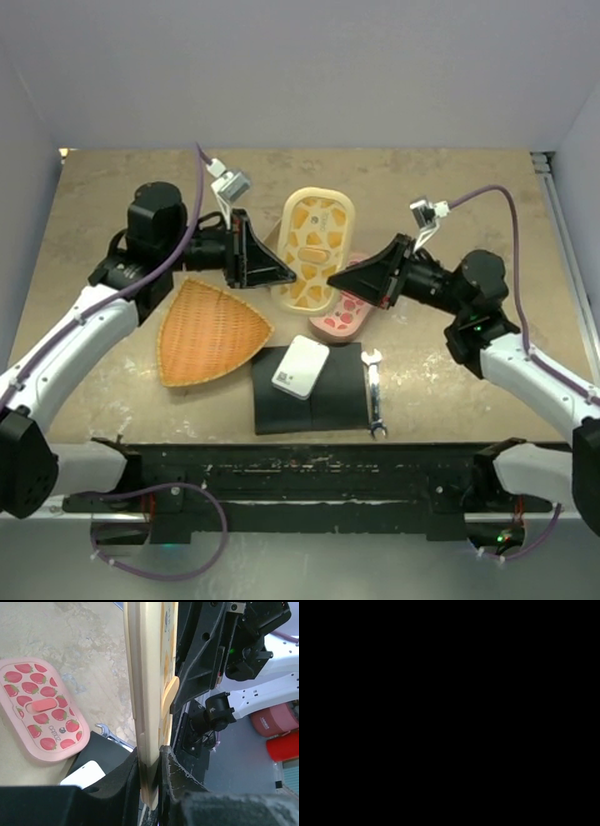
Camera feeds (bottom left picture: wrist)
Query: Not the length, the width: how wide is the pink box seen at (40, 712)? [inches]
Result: Maybe 4.1 in.
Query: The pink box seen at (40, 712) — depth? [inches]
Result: 12.7 in or so.
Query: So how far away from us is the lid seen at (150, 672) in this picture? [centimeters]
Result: Estimated at 8.2 cm.
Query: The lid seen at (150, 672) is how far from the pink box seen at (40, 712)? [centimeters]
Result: Straight line: 30.9 cm.
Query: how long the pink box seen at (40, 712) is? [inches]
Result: Roughly 7.4 in at its longest.
